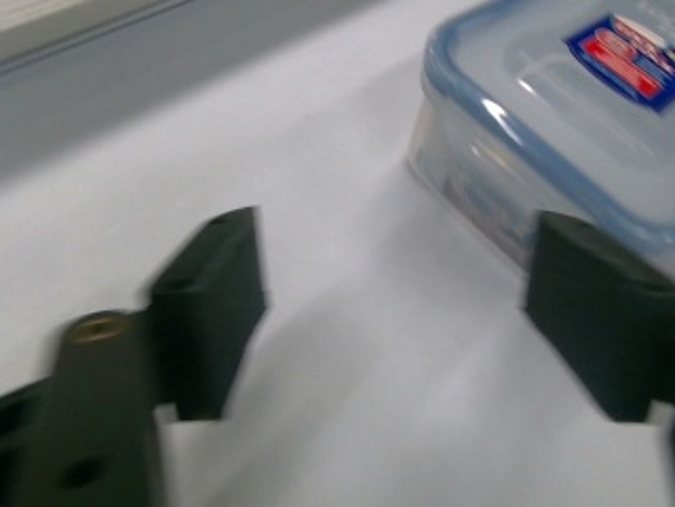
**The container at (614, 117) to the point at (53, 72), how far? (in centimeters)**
Roughly 18.9 centimeters.

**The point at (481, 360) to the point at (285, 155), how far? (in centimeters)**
Roughly 9.7 centimeters.

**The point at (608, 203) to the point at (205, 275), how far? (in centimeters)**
Roughly 9.5 centimeters.

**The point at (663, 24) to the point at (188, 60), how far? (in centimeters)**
Roughly 17.3 centimeters.

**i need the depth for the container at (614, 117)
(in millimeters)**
Roughly 125 millimeters.

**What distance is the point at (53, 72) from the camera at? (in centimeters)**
Roughly 17.2 centimeters.

